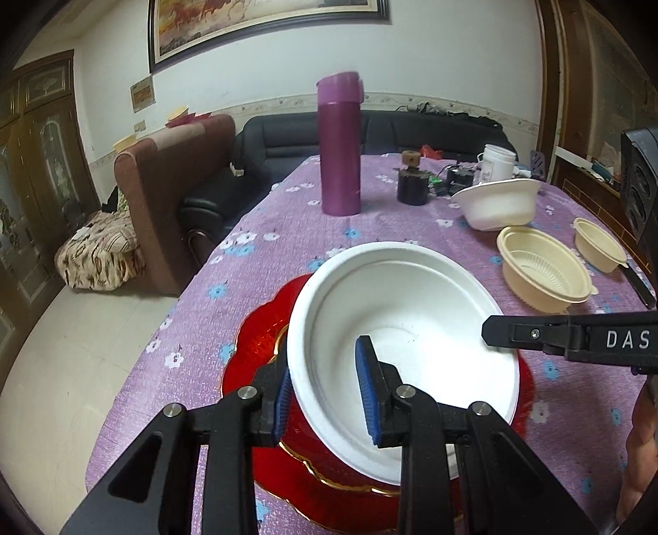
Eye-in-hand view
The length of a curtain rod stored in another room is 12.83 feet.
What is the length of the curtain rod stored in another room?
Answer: The curtain rod is 12.83 feet long.
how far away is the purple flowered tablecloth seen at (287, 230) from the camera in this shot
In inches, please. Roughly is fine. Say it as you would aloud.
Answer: Fourteen inches.
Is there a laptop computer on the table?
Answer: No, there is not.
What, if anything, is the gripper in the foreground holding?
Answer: The gripper does not appear to be holding anything, although its open jaws are positioned at the large white bowl.
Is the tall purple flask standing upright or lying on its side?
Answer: The tall purple flask is standing upright.
